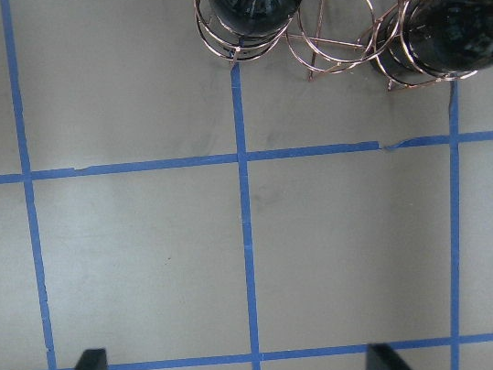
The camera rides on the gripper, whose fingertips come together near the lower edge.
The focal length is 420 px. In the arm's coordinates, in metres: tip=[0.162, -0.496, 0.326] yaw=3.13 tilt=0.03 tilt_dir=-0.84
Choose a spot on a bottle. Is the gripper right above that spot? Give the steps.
Bottle: pixel (253, 6)
Spot straight below the gripper: (218, 228)
Offset right in the picture ≈ 0.023 m
Offset up in the picture ≈ 0.180 m
Picture right, in the arm's axes = (cos(yaw), sin(yaw)) = (cos(3.13), sin(3.13)) = (-1.000, 0.012)
Picture up, in the arm's axes = (-sin(yaw), cos(yaw)) = (-0.012, -1.000)
Move = offset right × picture right + offset up × picture up = 0.023 × (-1.000, 0.012) + 0.180 × (-0.012, -1.000) = (-0.025, -0.180) m
Goal = tip + move = (0.162, -0.496) + (-0.025, -0.180) = (0.137, -0.676) m
Length of the move = √((-0.025)² + (-0.180)²) = 0.182 m
Lined up (within 0.02 m)? 0.182 ≥ 0.02, so no
